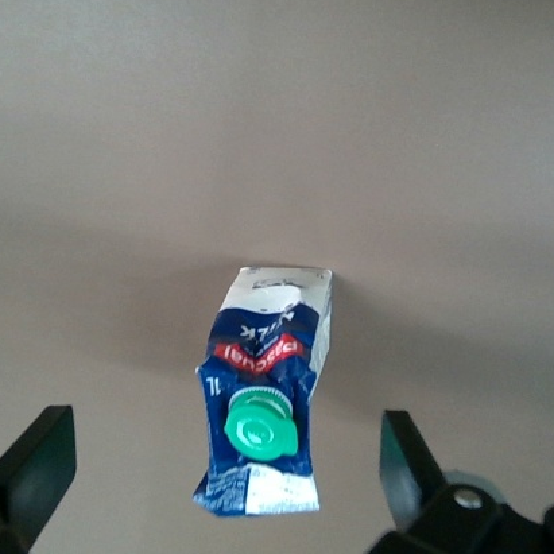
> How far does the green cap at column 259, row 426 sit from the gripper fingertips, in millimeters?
approx. 82 mm
